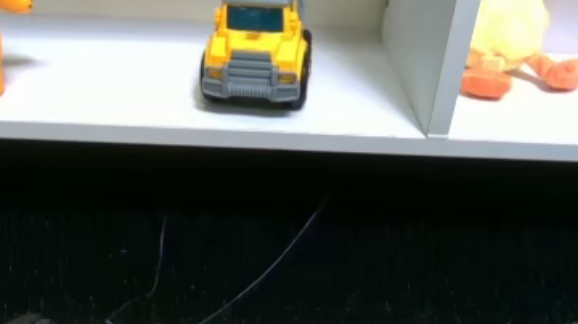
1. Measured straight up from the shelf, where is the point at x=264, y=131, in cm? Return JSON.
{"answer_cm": 0}
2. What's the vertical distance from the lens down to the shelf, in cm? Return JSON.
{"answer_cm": 14}
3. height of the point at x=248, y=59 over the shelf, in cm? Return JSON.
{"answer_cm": 3}
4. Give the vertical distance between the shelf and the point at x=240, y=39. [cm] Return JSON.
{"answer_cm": 4}
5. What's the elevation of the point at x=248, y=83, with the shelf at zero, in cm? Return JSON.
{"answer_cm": 2}
